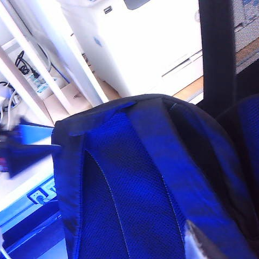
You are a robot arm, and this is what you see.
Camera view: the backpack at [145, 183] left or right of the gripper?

right

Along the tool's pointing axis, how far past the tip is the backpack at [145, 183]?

240mm

